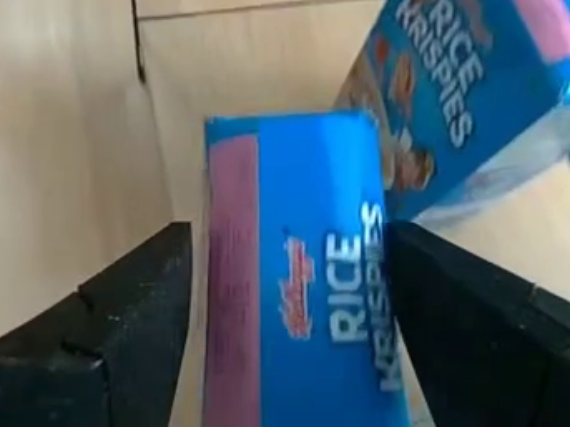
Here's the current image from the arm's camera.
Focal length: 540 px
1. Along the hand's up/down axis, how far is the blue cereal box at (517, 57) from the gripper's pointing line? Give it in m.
0.029m up
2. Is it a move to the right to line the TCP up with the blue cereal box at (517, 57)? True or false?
True
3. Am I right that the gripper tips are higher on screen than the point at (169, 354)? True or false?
True
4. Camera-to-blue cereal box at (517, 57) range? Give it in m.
~0.140m
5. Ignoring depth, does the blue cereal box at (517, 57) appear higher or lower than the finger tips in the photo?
Higher
